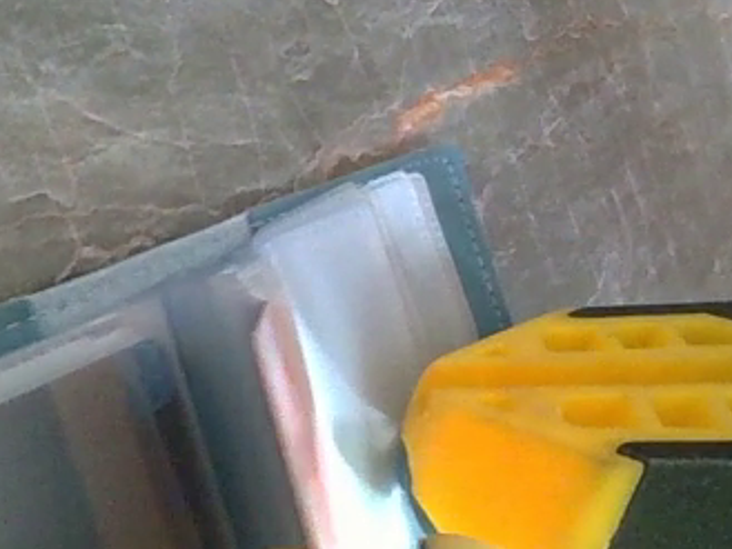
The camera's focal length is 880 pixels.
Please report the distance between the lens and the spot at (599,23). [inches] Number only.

10.0

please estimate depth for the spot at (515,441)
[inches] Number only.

4.9

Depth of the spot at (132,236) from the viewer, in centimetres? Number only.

12.9

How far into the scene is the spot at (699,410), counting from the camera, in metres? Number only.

0.129

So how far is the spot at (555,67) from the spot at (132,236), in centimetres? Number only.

14.0

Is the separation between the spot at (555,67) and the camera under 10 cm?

no

